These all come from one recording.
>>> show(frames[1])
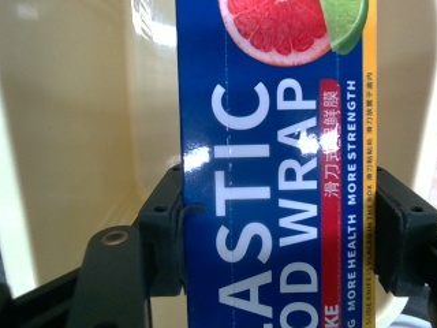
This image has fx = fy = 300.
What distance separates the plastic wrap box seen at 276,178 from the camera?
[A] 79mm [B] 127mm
[A] 79mm
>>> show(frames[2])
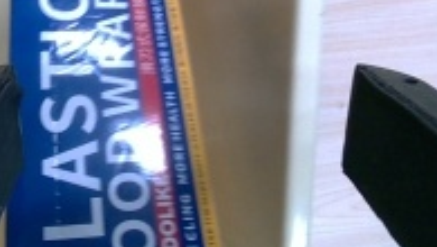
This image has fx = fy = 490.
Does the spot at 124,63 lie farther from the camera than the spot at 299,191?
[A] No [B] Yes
[A] No
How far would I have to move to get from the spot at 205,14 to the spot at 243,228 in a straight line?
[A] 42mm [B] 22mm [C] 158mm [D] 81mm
[D] 81mm
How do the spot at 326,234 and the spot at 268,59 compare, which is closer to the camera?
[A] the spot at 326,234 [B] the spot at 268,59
[B] the spot at 268,59
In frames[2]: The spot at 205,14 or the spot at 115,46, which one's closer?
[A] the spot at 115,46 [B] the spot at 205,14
[A] the spot at 115,46
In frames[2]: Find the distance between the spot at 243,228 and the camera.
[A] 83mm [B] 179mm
[B] 179mm
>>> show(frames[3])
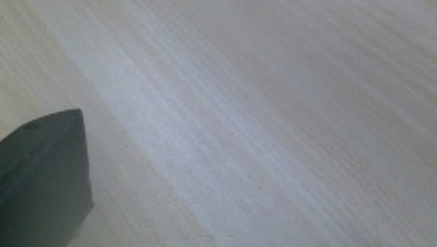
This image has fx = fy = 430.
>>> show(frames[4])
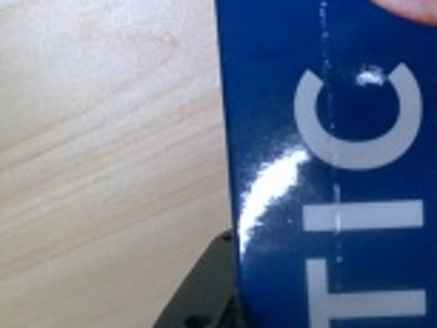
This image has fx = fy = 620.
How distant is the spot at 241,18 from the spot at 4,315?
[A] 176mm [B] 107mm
[A] 176mm
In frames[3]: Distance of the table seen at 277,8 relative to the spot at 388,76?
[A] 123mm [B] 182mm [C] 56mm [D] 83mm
[C] 56mm
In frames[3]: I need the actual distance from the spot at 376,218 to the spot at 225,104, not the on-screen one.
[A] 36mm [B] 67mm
[B] 67mm
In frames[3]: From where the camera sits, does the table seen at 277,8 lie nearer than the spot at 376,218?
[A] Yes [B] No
[B] No
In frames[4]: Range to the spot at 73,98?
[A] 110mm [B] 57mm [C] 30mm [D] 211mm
[D] 211mm
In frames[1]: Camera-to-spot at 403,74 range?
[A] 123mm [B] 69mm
[A] 123mm
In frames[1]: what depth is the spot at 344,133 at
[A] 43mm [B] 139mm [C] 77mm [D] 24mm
[C] 77mm
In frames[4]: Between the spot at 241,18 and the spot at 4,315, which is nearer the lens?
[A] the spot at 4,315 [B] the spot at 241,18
[B] the spot at 241,18
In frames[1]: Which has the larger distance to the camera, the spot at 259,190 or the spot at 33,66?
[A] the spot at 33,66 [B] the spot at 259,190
[A] the spot at 33,66
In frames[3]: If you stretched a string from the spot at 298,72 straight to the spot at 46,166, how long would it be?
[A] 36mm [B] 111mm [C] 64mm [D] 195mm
[B] 111mm
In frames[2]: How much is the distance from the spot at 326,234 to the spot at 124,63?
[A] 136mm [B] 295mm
[B] 295mm
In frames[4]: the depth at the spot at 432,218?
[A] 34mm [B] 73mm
[B] 73mm
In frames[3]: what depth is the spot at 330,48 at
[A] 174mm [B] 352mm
[A] 174mm
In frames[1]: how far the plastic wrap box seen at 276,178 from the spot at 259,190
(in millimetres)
5mm
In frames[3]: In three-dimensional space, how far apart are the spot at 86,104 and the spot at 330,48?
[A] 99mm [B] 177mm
[A] 99mm
